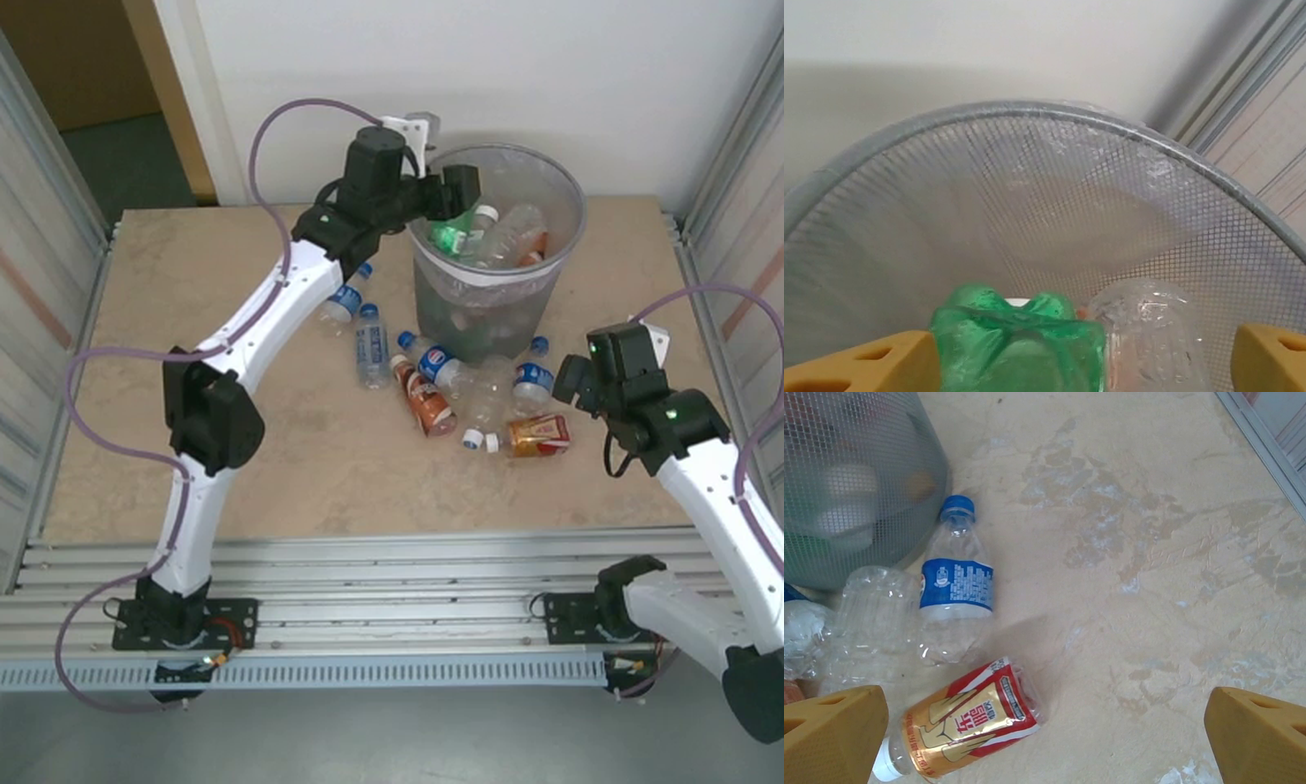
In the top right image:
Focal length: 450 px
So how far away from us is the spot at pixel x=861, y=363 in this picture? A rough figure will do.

Approx. 3 inches

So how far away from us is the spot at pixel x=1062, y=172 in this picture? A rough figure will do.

Approx. 9 inches

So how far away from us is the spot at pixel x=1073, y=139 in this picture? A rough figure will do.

Approx. 9 inches

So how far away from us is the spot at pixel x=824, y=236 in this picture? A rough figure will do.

Approx. 6 inches

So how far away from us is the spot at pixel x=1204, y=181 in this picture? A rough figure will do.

Approx. 10 inches

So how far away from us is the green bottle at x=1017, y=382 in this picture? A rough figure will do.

Approx. 5 inches

